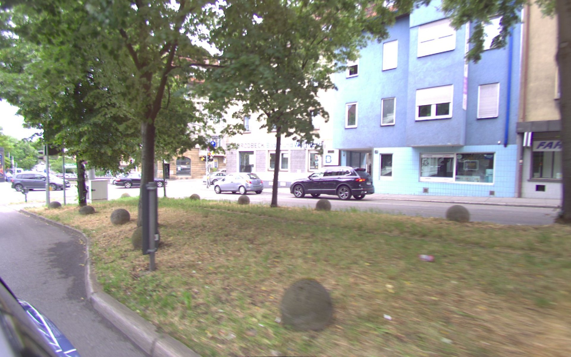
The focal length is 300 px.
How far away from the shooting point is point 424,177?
1673cm

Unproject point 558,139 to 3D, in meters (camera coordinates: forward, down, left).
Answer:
(13.05, -1.64, -12.21)

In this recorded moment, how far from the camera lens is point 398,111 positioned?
1751 cm

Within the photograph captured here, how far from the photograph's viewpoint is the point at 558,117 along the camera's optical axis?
12983 millimetres

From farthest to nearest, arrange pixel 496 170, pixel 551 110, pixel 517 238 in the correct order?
pixel 496 170 → pixel 551 110 → pixel 517 238

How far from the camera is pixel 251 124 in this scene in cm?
2673

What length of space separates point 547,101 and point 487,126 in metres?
2.35

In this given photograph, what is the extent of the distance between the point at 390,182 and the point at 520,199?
6228 millimetres

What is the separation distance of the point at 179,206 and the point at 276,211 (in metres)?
4.02

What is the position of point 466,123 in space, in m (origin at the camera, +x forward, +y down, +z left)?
(15.14, -2.70, -9.44)

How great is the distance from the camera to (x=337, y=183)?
14.7 metres

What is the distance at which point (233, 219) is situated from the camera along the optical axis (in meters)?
7.60

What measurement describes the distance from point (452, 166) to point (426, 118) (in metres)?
2.99

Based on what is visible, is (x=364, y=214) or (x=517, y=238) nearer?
(x=517, y=238)

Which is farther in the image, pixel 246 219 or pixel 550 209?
pixel 550 209

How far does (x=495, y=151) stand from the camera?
14497 mm

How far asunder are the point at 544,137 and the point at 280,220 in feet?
44.0

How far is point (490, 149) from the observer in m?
14.6

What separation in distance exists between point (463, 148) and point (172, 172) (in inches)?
1410

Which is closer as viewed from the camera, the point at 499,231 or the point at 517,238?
the point at 517,238

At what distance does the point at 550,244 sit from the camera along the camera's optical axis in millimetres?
4486

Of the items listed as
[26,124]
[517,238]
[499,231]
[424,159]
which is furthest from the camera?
[424,159]

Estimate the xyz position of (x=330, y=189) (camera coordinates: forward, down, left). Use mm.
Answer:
(14923, 597, -2488)
